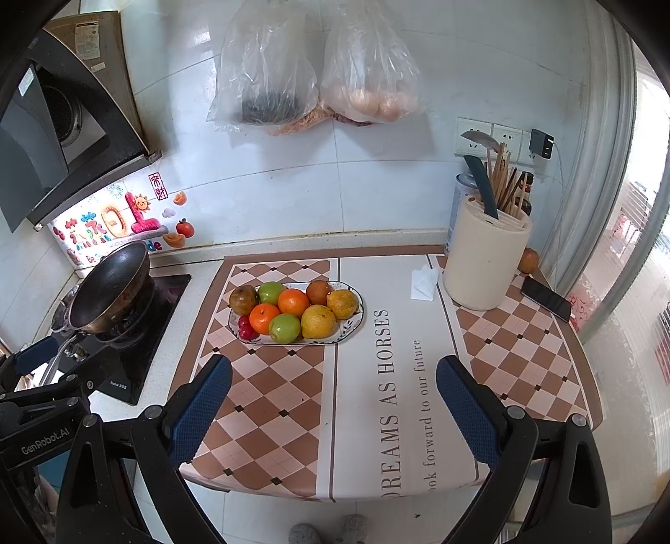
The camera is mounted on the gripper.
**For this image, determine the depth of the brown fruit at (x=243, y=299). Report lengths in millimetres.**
480mm.

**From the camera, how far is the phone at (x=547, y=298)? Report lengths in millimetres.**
469mm.

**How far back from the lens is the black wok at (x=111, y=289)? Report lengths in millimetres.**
545mm.

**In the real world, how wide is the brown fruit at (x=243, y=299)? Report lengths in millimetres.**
54mm.

